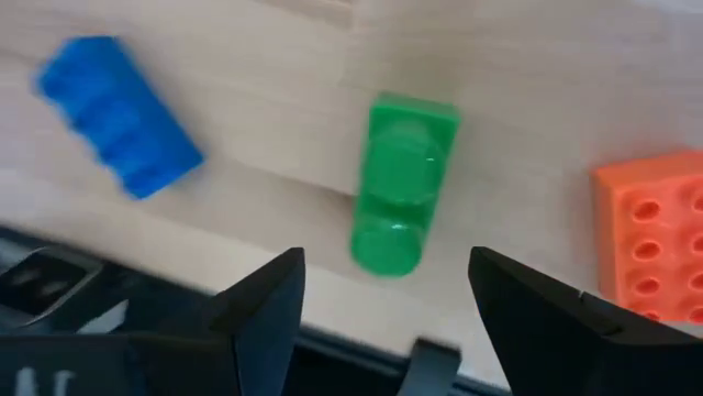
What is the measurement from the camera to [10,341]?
35mm

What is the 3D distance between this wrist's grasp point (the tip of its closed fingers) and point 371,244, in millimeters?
28

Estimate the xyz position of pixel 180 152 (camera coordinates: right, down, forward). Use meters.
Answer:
(-0.080, -0.022, 0.165)

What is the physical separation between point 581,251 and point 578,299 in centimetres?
10.6

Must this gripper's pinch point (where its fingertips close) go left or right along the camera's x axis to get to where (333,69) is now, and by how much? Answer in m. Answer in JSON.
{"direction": "left", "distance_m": 0.019}

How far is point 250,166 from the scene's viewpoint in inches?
7.03

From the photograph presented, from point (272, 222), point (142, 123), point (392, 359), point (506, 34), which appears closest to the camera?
point (506, 34)

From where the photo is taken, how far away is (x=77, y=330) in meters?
0.200

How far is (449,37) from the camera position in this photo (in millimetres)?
130

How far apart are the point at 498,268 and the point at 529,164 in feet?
0.247

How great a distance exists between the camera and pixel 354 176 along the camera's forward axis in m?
0.168

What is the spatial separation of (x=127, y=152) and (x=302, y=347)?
5.90 inches

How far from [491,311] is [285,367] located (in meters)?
0.054

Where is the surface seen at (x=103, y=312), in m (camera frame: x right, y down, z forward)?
(-0.153, 0.070, 0.215)

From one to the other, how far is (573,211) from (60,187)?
0.285 metres

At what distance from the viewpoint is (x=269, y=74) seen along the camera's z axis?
0.153 m

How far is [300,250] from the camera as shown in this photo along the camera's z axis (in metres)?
0.104

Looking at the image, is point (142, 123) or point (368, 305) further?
point (368, 305)

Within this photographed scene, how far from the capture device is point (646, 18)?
114mm

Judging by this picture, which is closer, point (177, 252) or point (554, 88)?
point (554, 88)

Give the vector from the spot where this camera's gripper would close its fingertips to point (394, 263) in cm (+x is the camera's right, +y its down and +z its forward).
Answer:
(0.6, 0.6, 2.9)

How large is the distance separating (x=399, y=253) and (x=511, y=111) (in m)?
0.070

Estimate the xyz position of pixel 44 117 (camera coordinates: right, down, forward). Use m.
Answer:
(-0.171, -0.045, 0.194)

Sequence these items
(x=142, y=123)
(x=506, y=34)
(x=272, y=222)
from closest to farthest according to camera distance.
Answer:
(x=506, y=34) → (x=142, y=123) → (x=272, y=222)

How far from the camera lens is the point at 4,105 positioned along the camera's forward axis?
0.197 meters

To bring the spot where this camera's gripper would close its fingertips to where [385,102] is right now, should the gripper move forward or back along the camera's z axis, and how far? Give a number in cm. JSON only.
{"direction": "forward", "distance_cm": 2.6}

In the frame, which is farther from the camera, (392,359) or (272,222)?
(392,359)
